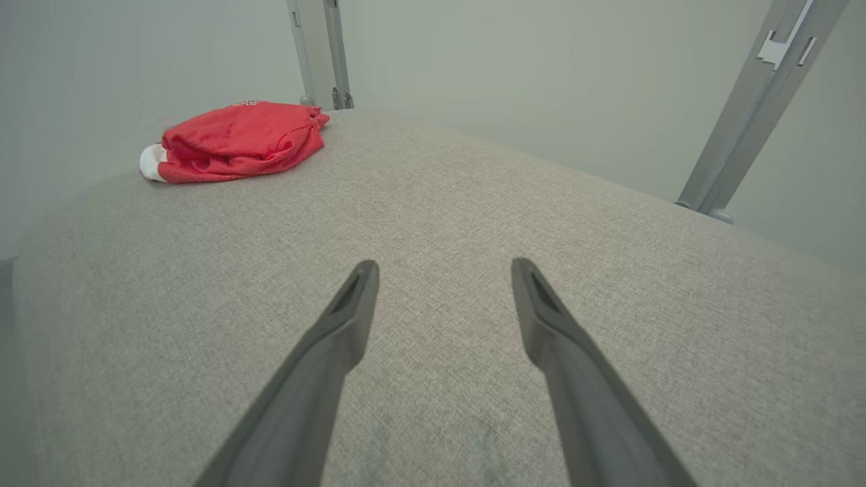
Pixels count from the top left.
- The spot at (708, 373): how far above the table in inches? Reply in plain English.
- Its height is 0.0in.
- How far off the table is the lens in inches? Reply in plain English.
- It's 6.5in up.
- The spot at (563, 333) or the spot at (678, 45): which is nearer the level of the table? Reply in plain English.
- It's the spot at (678, 45).
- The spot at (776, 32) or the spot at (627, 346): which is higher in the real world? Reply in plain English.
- It's the spot at (776, 32).
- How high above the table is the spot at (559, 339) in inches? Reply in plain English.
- It's 3.9in up.
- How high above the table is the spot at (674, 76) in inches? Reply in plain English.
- Its height is 1.3in.
